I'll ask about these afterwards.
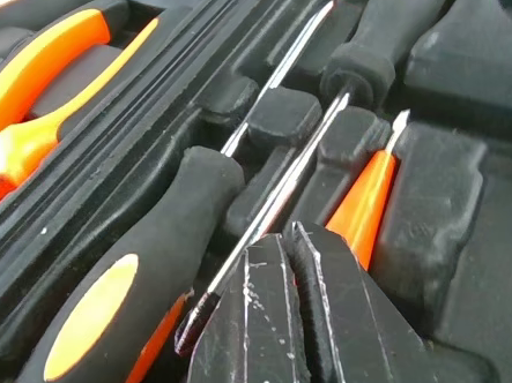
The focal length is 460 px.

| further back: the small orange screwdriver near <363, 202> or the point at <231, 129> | the point at <231, 129> |
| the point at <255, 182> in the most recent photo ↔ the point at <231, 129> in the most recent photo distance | 2.2 centimetres |
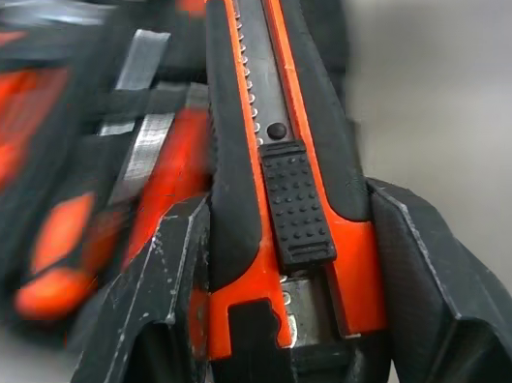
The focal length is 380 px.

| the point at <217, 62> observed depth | 11.5 centimetres |
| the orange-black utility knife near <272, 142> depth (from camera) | 10.4 centimetres |
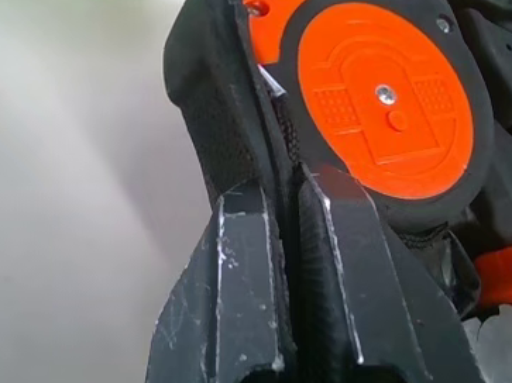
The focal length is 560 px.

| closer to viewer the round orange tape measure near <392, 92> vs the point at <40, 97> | the round orange tape measure near <392, 92> |
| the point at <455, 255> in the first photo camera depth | 10.3 centimetres |
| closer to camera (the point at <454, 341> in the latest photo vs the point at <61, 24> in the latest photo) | the point at <454, 341> in the latest photo |
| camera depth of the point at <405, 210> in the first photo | 10.9 centimetres |
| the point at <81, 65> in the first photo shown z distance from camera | 16.9 centimetres |
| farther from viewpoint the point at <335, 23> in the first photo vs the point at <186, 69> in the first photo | the point at <335, 23> in the first photo |
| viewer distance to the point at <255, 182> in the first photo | 12.4 centimetres |
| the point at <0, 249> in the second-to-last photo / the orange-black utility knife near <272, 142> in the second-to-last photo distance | 12.7 centimetres |
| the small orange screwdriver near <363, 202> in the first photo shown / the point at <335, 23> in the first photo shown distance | 8.0 centimetres |
